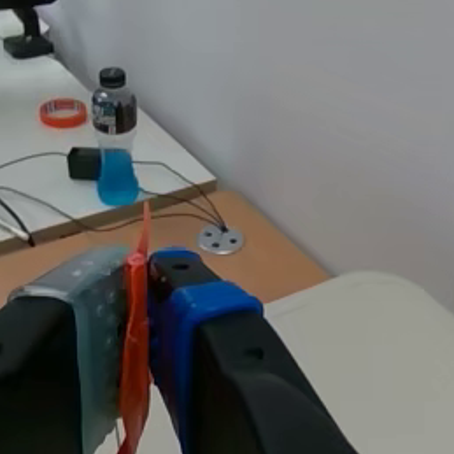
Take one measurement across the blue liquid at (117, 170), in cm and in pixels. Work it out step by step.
Physical size: about 9.0 cm
Endpoints: (117, 149), (117, 204)
Apparent size = 204 - 149 = 55 px
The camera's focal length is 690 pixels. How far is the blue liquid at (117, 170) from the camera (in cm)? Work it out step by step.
Distance = focal length * physical size / apparent size = 690 * 9.0 / 55 = 112.9 cm
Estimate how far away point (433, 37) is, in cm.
72.3
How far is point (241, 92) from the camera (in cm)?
108.8
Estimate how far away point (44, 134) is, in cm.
132.1
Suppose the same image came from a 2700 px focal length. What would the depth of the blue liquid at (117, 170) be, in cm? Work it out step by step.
Distance = focal length * physical size / apparent size = 2700 * 9.0 / 55 = 441.8 cm
